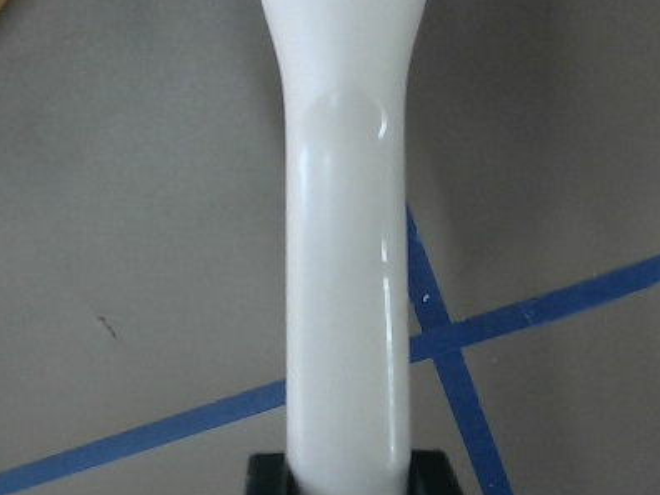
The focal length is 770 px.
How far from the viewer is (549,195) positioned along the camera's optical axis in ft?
0.77

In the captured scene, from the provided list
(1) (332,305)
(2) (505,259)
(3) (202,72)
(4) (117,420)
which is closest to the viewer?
(1) (332,305)

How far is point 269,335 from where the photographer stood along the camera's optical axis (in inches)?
10.00

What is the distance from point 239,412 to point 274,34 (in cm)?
14.9

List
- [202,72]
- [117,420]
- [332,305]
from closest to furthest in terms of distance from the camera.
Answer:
[332,305], [202,72], [117,420]

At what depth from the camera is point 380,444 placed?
0.476ft

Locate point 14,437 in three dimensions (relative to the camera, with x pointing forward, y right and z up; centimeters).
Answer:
(26.9, -11.1, -6.7)

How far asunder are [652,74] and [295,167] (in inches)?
5.04

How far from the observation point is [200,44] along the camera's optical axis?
8.56 inches

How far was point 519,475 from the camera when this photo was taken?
0.28m

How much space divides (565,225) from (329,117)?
0.12 meters

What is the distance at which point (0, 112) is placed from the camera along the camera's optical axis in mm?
225

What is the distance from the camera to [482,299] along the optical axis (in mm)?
249

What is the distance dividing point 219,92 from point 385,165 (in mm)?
93

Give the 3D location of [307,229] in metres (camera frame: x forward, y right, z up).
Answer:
(0.145, -0.004, 0.003)

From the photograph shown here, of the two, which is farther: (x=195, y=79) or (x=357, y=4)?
(x=195, y=79)

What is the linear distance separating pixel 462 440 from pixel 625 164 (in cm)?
10.8

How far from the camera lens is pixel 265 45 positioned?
21.8cm

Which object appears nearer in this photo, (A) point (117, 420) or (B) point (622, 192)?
(B) point (622, 192)

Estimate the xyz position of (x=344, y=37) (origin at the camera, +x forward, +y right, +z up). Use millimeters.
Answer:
(146, 3, 40)

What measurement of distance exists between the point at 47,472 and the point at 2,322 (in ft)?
0.20

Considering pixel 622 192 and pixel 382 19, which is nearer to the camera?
pixel 382 19

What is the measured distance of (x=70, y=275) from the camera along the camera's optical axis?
0.805ft
